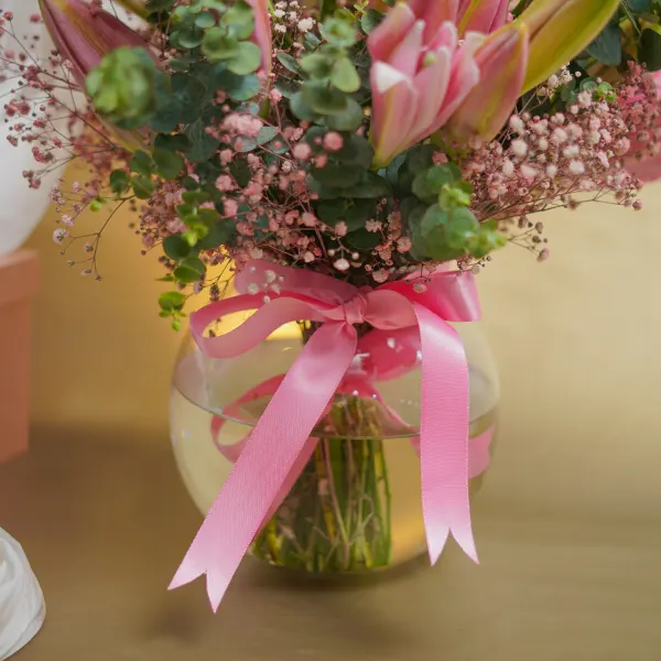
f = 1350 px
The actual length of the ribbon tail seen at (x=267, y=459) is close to 15.8 cm.
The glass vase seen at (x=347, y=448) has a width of 17.6 cm.
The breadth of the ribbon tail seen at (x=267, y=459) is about 2.5 cm.
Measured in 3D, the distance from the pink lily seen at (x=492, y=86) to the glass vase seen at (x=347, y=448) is 24.0 cm.
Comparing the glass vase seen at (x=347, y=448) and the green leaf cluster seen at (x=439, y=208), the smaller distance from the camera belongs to the green leaf cluster.
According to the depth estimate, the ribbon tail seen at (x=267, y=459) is 67.7 cm from the camera.
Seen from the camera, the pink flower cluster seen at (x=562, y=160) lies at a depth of 63.5 cm.
